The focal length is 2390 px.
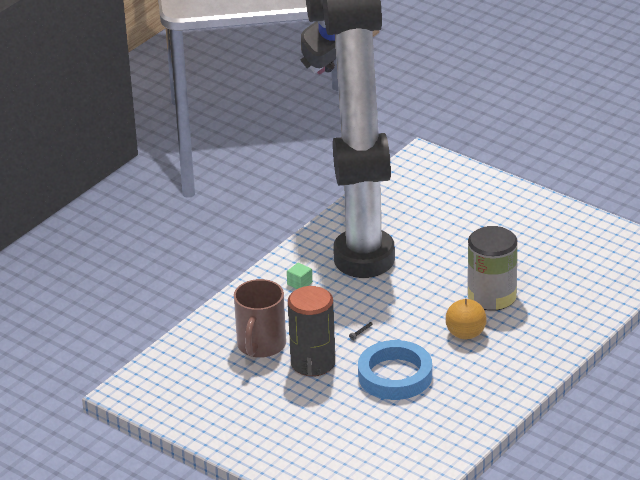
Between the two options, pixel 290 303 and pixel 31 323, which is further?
pixel 31 323

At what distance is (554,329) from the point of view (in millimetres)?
3551

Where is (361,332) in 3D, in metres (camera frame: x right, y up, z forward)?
(0.062, -0.138, 3.554)

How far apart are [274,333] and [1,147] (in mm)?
1679

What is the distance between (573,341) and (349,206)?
0.397 meters

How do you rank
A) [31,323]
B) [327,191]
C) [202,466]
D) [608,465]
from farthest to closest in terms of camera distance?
[327,191]
[31,323]
[608,465]
[202,466]

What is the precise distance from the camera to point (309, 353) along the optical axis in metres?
3.451

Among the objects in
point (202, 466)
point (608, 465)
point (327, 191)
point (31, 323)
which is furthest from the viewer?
point (327, 191)

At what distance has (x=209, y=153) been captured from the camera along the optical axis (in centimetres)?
543.6

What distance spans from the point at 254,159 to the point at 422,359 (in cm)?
199.8

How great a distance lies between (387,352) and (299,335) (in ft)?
0.473

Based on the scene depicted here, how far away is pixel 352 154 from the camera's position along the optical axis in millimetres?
3555

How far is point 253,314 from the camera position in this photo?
3475mm

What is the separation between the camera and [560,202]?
381.3 cm

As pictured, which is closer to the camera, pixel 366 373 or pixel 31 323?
pixel 366 373

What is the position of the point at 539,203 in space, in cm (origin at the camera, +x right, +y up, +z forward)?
(35.0, 5.8, 381.2)

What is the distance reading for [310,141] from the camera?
215.02 inches

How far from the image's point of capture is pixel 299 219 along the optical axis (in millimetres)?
5216

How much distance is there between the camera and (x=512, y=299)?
11.788 feet

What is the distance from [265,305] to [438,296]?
10.68 inches

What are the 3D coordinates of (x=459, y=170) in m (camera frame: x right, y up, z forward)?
(0.228, 0.113, 3.894)

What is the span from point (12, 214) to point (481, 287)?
1819 millimetres
